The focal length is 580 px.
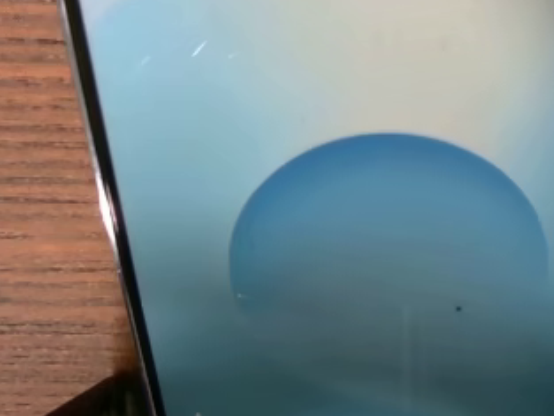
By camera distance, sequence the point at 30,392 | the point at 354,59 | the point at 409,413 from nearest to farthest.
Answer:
the point at 354,59 → the point at 409,413 → the point at 30,392

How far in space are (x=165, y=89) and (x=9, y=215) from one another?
0.117 feet

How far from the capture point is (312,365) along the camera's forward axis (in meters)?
0.080

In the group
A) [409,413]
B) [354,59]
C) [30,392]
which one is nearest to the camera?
[354,59]

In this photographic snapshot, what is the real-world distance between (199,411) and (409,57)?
2.34 inches

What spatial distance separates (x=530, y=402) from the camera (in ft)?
0.260

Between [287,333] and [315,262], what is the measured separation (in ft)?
0.040

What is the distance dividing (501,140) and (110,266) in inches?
2.29

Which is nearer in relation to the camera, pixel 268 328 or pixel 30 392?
pixel 268 328

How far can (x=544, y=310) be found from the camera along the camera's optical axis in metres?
0.071

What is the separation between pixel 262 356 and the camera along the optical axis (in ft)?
0.264

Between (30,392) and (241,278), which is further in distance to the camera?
(30,392)

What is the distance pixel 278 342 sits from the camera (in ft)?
0.259

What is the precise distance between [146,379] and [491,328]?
50mm

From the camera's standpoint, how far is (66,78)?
74 millimetres

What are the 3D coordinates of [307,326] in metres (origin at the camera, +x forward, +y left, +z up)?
(0.077, -0.004, -0.016)

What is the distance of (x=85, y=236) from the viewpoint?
86 mm

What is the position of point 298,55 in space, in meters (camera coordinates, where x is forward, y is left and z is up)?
(0.061, -0.002, 0.016)

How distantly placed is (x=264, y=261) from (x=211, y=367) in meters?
0.020

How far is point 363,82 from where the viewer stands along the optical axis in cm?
6.1

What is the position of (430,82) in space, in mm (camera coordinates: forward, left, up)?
(60, -17, 13)

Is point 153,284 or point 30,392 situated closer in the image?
point 153,284

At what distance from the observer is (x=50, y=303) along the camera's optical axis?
0.094 meters
